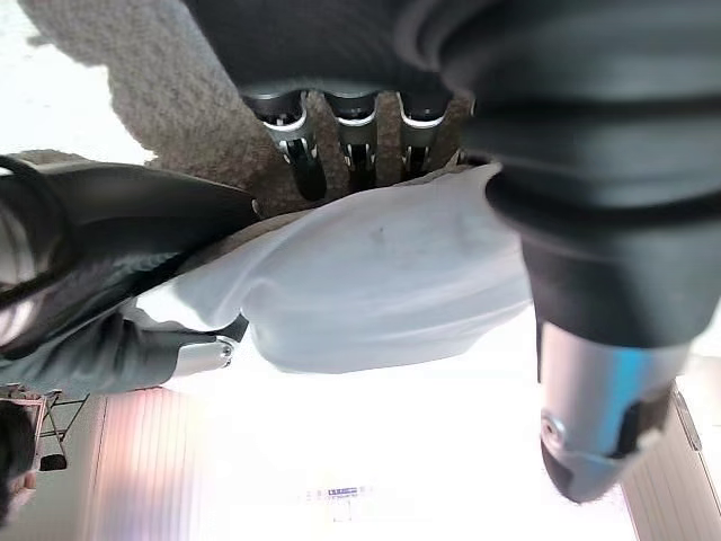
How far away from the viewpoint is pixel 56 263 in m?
0.123

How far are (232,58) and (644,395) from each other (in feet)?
0.356

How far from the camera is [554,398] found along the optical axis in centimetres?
7.7

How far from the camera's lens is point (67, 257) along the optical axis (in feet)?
0.410

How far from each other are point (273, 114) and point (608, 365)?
11.4cm

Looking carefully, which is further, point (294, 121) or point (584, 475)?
point (294, 121)

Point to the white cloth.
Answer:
(372,282)

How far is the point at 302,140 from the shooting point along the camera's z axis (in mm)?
129

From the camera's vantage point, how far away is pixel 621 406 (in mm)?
70

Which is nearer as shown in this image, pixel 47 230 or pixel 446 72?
pixel 446 72

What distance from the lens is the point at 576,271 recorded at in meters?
0.060

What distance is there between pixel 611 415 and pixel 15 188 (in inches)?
7.15

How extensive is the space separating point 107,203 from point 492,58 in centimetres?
14.8

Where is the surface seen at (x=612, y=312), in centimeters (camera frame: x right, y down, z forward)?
(4.2, 0.4, 6.0)

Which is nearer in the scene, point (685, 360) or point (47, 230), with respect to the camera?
point (685, 360)

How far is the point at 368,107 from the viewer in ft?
0.400

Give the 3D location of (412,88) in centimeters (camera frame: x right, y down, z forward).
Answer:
(0.9, -4.3, 7.5)

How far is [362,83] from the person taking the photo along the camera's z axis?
0.076 m
